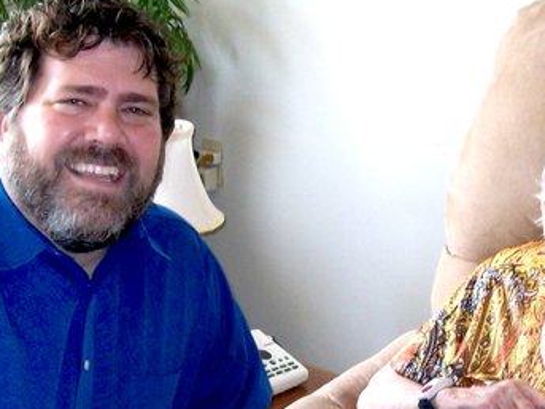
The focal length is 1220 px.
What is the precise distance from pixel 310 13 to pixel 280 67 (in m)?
0.17

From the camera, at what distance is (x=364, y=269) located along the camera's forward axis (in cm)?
291

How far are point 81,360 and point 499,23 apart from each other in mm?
1418

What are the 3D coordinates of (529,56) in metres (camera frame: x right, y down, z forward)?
(0.41, -0.24, 1.96)

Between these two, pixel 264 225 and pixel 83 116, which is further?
pixel 264 225

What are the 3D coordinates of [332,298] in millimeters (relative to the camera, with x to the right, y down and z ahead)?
(149, 231, 3005)

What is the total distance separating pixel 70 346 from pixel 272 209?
173 cm

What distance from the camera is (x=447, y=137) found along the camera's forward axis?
105 inches

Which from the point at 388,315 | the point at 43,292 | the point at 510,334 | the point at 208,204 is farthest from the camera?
the point at 388,315

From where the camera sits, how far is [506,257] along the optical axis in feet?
6.12

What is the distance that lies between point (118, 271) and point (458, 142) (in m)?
1.31

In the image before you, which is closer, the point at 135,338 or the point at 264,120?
the point at 135,338

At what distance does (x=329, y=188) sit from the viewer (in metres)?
2.94

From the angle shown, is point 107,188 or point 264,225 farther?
point 264,225

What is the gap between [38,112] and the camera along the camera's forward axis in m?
1.42

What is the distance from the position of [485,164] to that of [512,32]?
23cm

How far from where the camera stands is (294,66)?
116 inches

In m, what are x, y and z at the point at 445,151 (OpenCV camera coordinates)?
(0.38, -0.11, 2.67)

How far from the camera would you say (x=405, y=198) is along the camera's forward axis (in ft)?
9.10

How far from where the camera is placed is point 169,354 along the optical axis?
151 cm

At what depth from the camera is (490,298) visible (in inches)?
72.2

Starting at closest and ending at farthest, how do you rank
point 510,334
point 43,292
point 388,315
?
point 43,292
point 510,334
point 388,315

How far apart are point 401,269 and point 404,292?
0.05m
